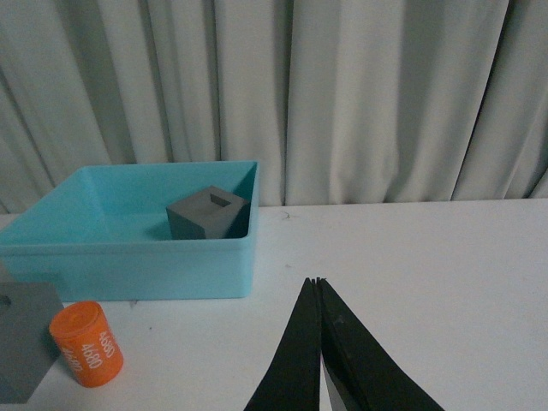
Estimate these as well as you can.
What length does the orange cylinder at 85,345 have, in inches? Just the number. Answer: 3.6
